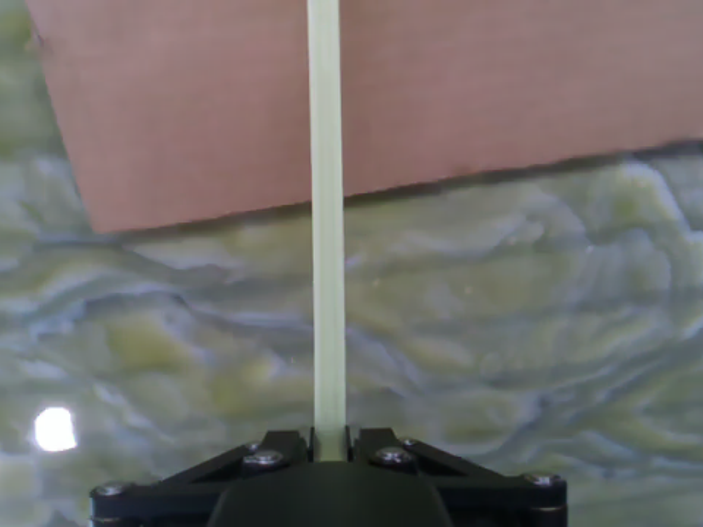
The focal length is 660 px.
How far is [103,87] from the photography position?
0.260 meters

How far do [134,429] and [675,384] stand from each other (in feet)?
1.082

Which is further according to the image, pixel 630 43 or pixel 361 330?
pixel 361 330

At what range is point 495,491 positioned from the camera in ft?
0.412

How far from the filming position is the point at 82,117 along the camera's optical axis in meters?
0.268

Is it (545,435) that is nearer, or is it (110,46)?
(110,46)

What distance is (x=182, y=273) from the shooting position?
1.058 ft

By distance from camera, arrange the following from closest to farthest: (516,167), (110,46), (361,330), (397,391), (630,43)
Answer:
(110,46), (630,43), (516,167), (361,330), (397,391)

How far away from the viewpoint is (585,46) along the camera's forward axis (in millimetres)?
268

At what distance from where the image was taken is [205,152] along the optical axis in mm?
279

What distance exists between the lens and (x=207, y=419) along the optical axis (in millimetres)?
389

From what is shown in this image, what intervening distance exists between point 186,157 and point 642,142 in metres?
0.202

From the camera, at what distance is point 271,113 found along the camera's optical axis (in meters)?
0.270

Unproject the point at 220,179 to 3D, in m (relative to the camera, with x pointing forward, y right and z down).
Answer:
(0.288, -0.057, -0.037)

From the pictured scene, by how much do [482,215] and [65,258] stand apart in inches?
7.84

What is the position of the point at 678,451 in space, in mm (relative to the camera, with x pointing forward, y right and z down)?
(460, 224, 129)

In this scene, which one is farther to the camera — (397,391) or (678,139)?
(397,391)

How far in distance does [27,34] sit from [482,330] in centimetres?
26.1

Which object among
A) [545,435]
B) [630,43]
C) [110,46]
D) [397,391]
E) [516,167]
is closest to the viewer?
[110,46]

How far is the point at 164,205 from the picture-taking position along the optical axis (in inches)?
11.63

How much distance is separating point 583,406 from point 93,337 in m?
0.295

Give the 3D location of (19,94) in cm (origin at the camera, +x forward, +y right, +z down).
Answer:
(26.0, -13.1, -6.7)

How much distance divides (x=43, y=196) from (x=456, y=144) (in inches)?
7.17
